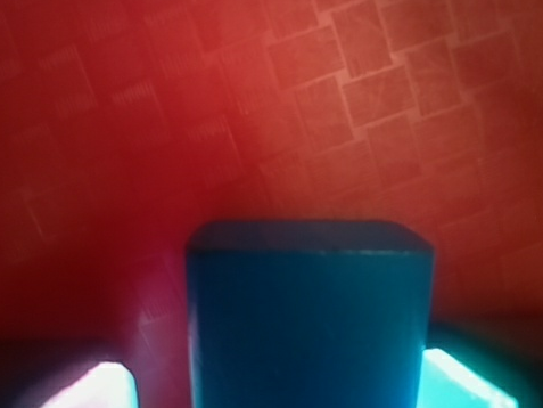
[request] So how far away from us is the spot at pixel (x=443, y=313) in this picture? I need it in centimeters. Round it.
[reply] 7
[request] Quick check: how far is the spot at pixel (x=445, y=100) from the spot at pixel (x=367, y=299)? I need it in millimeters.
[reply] 38
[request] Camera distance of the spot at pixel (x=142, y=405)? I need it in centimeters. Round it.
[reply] 7
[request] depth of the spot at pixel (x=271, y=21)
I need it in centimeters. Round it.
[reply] 6
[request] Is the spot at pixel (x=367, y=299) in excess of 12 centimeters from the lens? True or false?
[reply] false
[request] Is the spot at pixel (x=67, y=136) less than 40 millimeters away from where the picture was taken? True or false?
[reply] false
